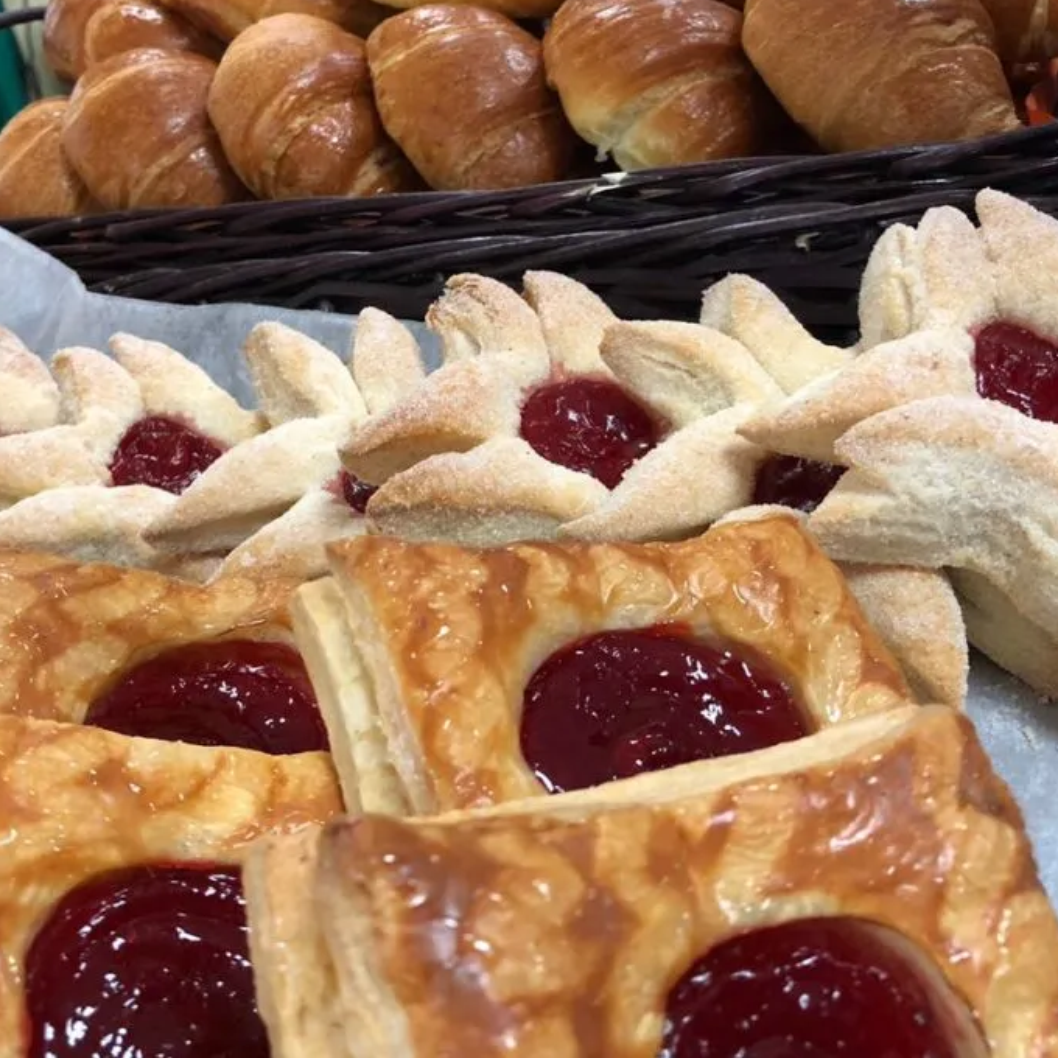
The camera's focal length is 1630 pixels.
1. Guess the length of the red jam filling at (648, 708). Report lengths in centimetres. Leave out the unit.
4.6
2. Estimate depth: the red jam filling at (648, 708). Report lengths in centimetres. Leave out the unit.
27.8
3. Which object lies further away from the lens, the jam-filled square pastry at (576, 662) or the croissant at (875, 52)?
croissant
4. What is the depth value of the sugar-dusted pastry petal at (1013, 525) in centimetres? Leave out the unit.
29.3
